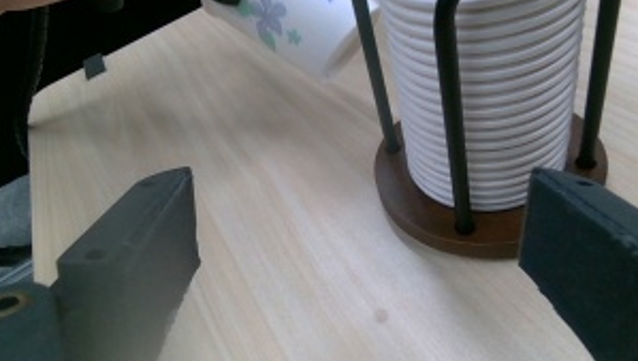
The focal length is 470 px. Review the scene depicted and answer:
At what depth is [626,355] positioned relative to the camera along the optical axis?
7.1 cm

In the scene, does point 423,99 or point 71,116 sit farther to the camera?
point 71,116

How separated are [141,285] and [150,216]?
1.2 cm

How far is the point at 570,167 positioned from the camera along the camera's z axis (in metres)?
0.209

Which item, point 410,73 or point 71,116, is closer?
point 410,73

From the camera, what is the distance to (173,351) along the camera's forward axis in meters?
0.215

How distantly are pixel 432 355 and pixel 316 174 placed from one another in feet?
0.398

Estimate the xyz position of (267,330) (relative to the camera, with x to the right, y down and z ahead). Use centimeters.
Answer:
(-2.3, 6.7, 20.9)

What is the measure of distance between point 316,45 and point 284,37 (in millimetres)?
18

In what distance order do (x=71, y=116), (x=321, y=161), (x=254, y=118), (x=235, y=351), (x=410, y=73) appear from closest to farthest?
1. (x=410, y=73)
2. (x=235, y=351)
3. (x=321, y=161)
4. (x=254, y=118)
5. (x=71, y=116)

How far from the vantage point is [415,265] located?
0.692 ft

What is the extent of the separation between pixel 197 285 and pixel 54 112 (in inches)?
11.15

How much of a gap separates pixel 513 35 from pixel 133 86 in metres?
0.351

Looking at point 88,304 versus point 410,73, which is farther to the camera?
point 410,73

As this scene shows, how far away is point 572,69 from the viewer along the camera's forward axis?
168 millimetres

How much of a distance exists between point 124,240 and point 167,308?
1.8cm

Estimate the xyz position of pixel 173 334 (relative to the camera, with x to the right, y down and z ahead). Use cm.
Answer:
(-6.9, 7.3, 22.1)

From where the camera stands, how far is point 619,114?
238mm

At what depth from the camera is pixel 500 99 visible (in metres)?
0.163

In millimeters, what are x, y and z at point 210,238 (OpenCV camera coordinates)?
(-60, 32, 257)

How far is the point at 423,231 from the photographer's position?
8.20 inches

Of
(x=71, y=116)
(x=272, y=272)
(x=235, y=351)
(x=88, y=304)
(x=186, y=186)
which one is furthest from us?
(x=71, y=116)

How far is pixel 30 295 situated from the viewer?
0.204 feet
